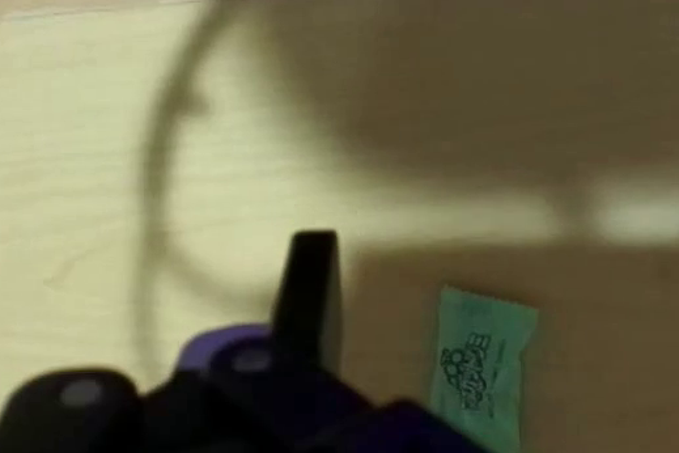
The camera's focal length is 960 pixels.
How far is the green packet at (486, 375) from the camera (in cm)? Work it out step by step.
Physical size ≈ 3.3 cm
Edges: (433, 369), (521, 380)
Size in pixels = √((521 - 433)² + (380 - 369)²) = 89 px
Distance = focal length · physical size / size in pixels = 960 · 3.3 / 89 = 35.6 cm
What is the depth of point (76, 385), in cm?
10.5
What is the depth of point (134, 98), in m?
0.376
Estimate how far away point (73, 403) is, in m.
0.103
